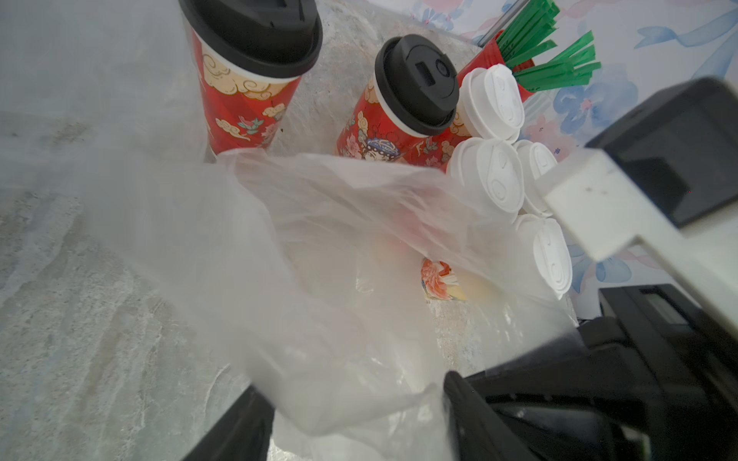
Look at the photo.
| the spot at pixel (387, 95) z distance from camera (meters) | 0.219 |
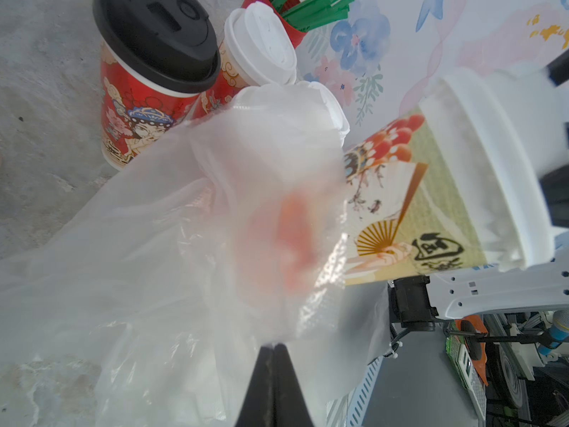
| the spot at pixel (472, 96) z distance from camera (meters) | 0.091 |
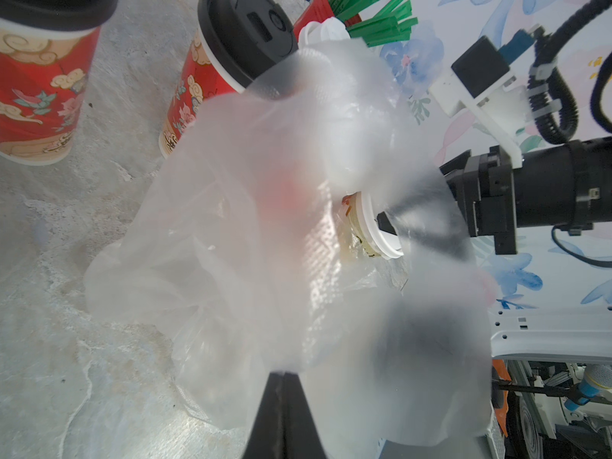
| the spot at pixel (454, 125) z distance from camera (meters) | 0.631 |
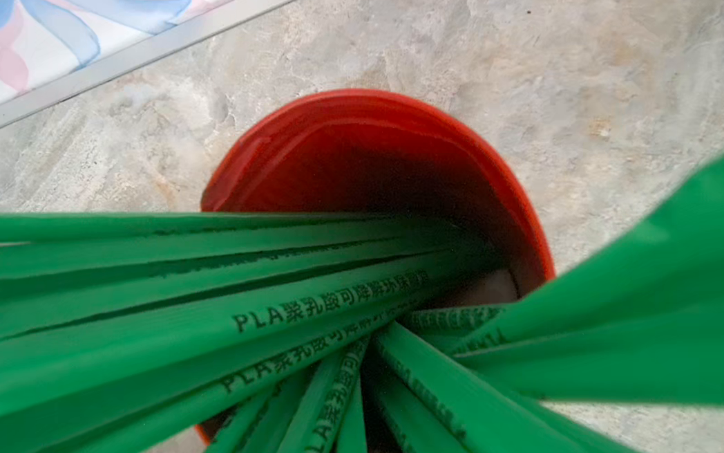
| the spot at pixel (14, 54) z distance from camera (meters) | 0.382 |
